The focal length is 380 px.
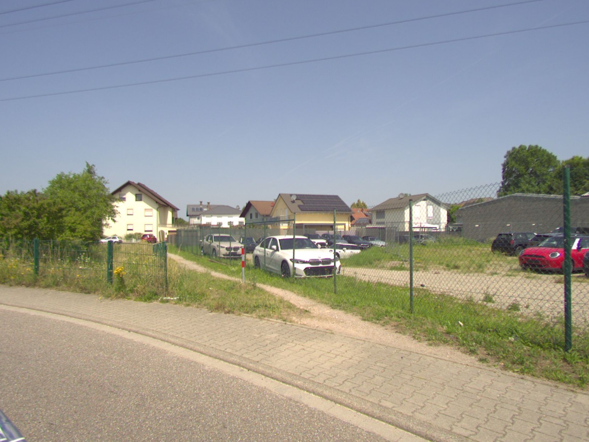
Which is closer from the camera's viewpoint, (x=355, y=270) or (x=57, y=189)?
(x=355, y=270)

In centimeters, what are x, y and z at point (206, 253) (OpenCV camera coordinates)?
(-560, 204, 2391)

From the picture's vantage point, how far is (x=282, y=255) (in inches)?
482

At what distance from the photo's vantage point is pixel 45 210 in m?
19.5

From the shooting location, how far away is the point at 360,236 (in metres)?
47.2

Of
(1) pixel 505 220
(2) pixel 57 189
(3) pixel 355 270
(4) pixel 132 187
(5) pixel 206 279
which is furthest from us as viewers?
(4) pixel 132 187

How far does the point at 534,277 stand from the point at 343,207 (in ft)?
140

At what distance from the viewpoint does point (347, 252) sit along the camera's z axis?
28876mm

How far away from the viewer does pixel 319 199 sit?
56.8 metres

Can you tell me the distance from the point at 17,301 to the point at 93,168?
171 feet

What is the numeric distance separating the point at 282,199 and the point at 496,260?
124 feet

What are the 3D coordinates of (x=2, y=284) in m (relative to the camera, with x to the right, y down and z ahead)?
(-7.11, 1.49, 8.99)

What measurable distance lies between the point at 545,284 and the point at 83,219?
31.2 m

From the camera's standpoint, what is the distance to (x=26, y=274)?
8719 mm

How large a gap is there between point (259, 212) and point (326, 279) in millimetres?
65342

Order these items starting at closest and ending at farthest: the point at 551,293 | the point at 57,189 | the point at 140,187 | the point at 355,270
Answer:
the point at 551,293 → the point at 355,270 → the point at 57,189 → the point at 140,187

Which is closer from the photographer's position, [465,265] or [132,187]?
[465,265]

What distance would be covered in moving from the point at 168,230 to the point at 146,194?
26.8ft

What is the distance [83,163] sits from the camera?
51.5 m

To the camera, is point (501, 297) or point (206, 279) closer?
point (501, 297)

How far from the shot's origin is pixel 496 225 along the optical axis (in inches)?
1657

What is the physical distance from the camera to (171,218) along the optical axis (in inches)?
2922

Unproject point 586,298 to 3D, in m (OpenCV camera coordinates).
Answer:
(7.02, 1.82, 9.23)
